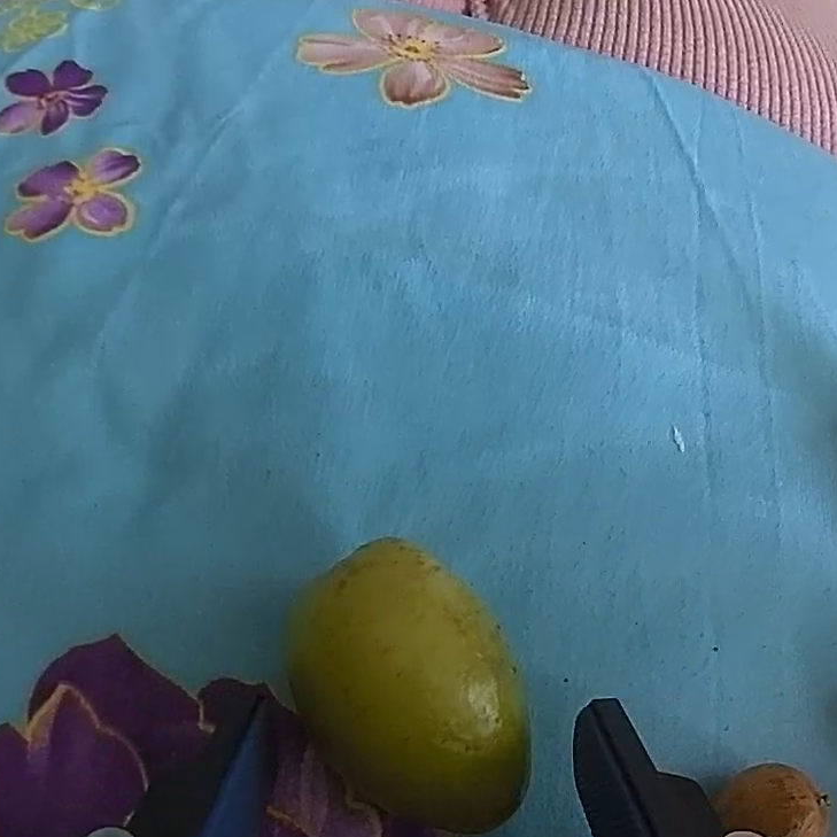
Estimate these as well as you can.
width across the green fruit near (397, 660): 35 mm
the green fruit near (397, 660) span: 51 mm
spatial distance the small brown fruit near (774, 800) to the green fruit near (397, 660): 78 mm
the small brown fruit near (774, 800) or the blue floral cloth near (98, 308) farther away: The blue floral cloth
